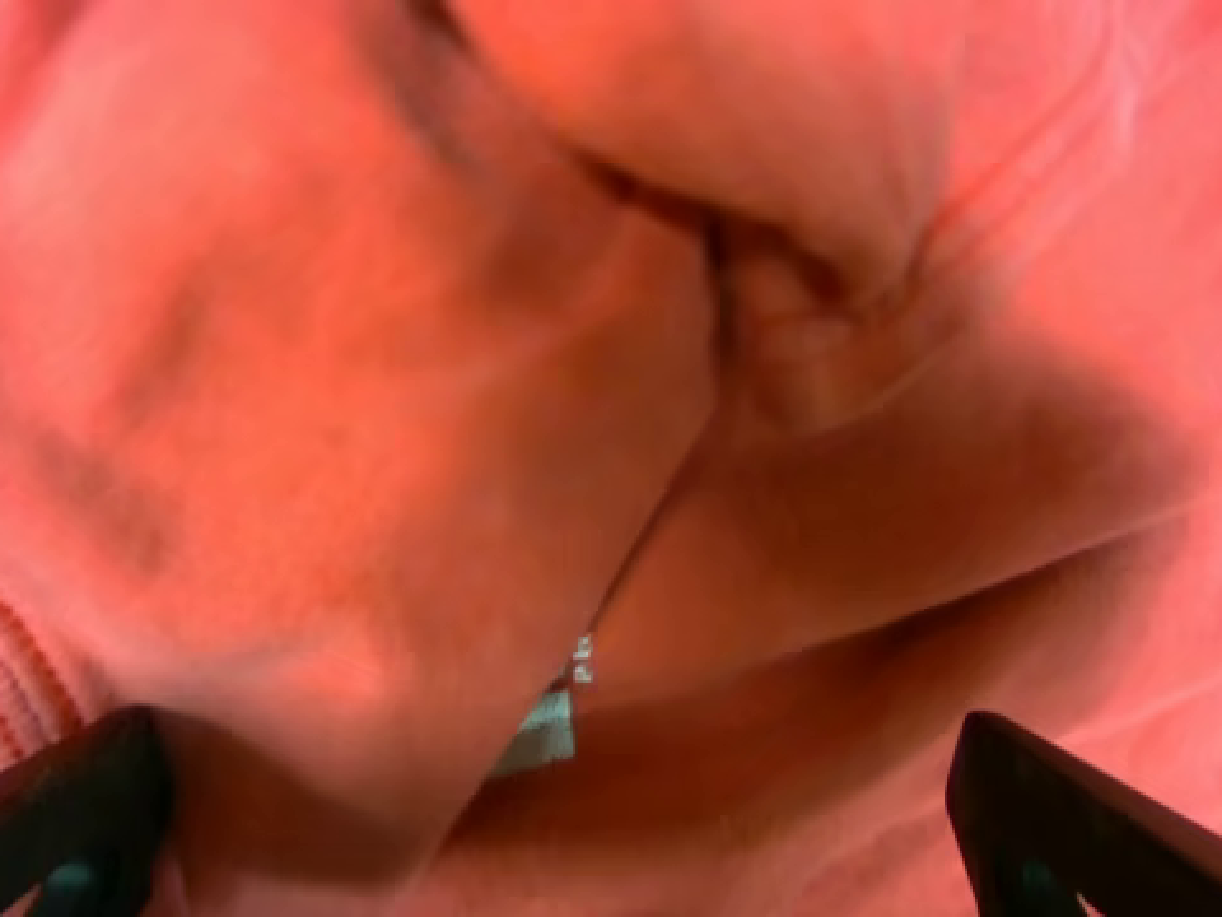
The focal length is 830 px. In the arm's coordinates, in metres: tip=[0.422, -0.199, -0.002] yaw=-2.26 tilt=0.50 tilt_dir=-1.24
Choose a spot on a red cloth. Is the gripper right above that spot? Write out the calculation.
Red cloth: pixel (1019, 510)
Going straight down, the gripper lands at: (533, 730)
Gap right in the picture ≈ 0.083 m
Gap up in the picture ≈ 0.025 m
Picture right, in the arm's axes = (cos(yaw), sin(yaw)) = (cos(-2.26), sin(-2.26)) = (-0.636, -0.772)
Picture up, in the arm's axes = (-sin(yaw), cos(yaw)) = (0.772, -0.636)
Move = gap right × picture right + gap up × picture up = 0.083 × (-0.636, -0.772) + 0.025 × (0.772, -0.636) = (-0.033, -0.080) m
Target = tip + move = (0.422, -0.199) + (-0.033, -0.080) = (0.389, -0.279) m
Length of the move = √((-0.033)² + (-0.080)²) = 0.087 m
Lined up (within 0.02 m)? 0.087 ≥ 0.02, so no
